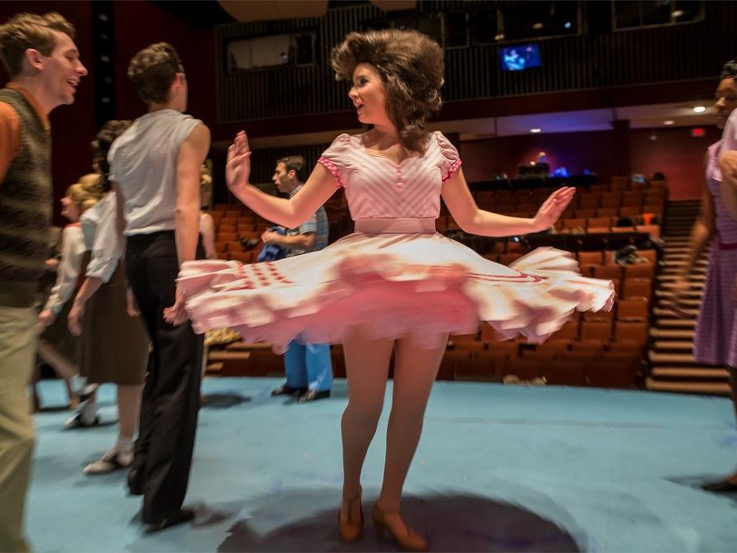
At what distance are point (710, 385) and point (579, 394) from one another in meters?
1.02

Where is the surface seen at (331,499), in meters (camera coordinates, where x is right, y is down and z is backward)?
(-0.13, 0.76, -2.09)

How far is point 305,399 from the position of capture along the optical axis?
12.5 ft

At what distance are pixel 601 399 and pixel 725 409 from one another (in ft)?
2.18

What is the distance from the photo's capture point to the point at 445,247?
5.32ft

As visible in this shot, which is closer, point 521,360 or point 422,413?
point 422,413

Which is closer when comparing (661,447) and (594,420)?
(661,447)

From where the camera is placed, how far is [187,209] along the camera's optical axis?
184cm

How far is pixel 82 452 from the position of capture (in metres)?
2.80

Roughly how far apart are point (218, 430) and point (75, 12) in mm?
7217

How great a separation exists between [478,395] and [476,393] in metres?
0.08

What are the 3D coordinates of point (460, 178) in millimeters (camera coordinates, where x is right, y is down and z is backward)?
(275, -292, -1838)

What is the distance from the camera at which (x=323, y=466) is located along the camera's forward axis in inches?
97.3

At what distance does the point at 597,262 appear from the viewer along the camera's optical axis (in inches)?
250

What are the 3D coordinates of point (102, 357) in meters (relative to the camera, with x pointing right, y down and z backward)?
(-1.15, 0.35, -2.67)

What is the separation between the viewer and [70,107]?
26.9 feet

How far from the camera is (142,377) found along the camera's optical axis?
2633 millimetres

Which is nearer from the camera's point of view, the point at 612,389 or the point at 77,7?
the point at 612,389

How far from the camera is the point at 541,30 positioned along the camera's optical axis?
36.5 feet

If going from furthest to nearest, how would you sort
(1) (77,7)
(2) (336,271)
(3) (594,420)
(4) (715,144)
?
(1) (77,7) > (3) (594,420) > (4) (715,144) > (2) (336,271)

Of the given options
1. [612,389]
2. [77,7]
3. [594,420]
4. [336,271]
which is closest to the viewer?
[336,271]

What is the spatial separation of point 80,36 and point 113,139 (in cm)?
697

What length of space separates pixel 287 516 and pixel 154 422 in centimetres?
51
